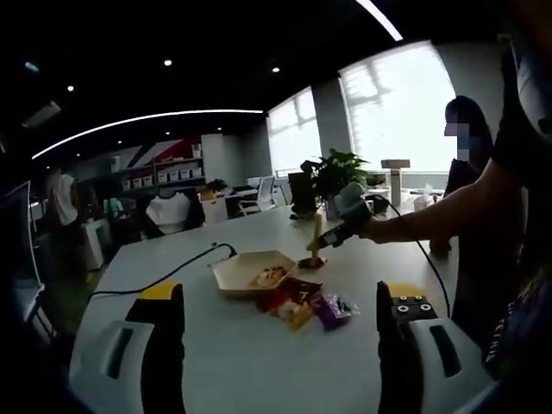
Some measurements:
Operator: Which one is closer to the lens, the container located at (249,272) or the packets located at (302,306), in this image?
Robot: packets
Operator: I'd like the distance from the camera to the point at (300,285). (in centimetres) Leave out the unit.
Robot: 36.2
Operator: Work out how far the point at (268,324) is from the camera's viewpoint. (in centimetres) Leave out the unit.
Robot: 26.7
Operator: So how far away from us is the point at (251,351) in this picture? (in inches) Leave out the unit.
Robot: 8.1
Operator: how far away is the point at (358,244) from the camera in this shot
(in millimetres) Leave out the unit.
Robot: 550
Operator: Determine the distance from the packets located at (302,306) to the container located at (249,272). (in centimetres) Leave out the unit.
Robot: 20.5
